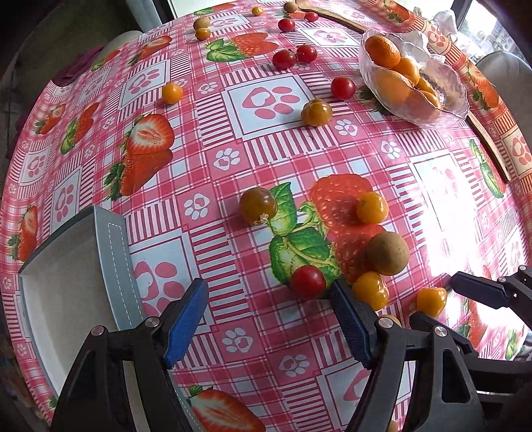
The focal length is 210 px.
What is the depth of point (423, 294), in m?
0.108
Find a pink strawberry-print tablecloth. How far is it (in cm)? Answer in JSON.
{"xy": [266, 153], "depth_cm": 14.2}
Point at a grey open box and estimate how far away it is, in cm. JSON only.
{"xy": [113, 253], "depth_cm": 10.8}
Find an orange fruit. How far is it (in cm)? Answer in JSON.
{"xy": [370, 289], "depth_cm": 10.0}
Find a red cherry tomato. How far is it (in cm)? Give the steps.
Pixel: (307, 281)
Opposite edges: (294, 293), (322, 272)
Size in pixels = √((322 − 294)² + (293 − 272)²) = 35 px
True size ≈ 1.9 cm
Distance = focal length × true size ÷ size in pixels = 210 × 1.9 ÷ 35 = 11.4 cm
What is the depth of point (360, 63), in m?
0.132
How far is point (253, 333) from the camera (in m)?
0.118
